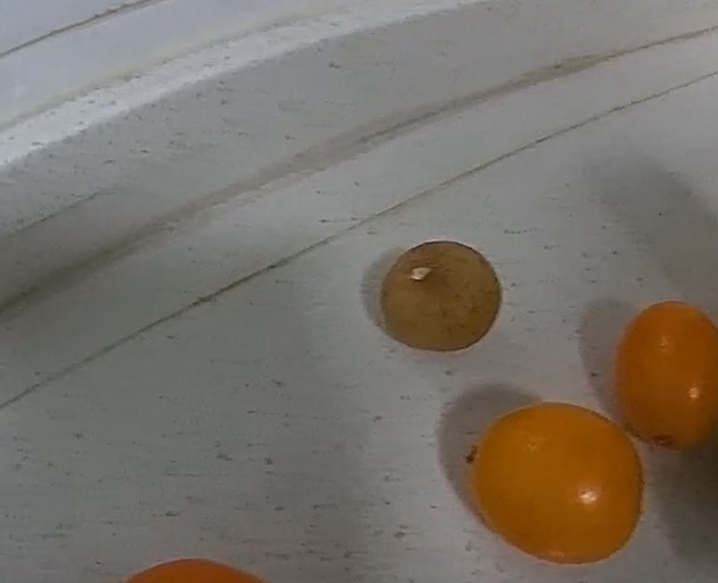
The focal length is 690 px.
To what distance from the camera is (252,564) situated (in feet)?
0.41

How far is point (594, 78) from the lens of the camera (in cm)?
27.7

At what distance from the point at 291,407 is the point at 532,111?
0.16m

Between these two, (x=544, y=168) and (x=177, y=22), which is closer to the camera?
(x=177, y=22)

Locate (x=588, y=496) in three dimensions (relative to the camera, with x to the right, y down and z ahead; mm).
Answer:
(45, 36, 120)

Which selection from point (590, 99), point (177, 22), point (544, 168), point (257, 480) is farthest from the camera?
point (590, 99)

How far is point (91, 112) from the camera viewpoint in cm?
15.0

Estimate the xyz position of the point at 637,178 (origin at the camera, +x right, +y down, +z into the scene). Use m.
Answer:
(0.102, -0.045, 0.233)

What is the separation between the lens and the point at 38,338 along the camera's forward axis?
15.6 cm

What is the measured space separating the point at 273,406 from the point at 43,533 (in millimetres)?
58

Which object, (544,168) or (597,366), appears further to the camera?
(544,168)

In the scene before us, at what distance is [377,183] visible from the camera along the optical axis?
0.682ft

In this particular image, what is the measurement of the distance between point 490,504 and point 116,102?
0.400ft

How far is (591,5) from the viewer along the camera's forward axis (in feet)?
0.84

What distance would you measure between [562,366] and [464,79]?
112 mm

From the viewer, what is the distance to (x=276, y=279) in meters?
0.18

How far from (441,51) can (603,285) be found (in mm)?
89

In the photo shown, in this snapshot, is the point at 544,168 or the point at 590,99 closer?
the point at 544,168

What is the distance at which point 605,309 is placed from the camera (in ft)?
0.61

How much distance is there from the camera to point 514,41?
0.787ft

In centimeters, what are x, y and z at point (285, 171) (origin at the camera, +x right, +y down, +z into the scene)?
(-2.1, -3.6, 20.2)

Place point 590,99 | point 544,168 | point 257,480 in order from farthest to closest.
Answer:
point 590,99
point 544,168
point 257,480

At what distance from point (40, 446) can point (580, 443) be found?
0.11m
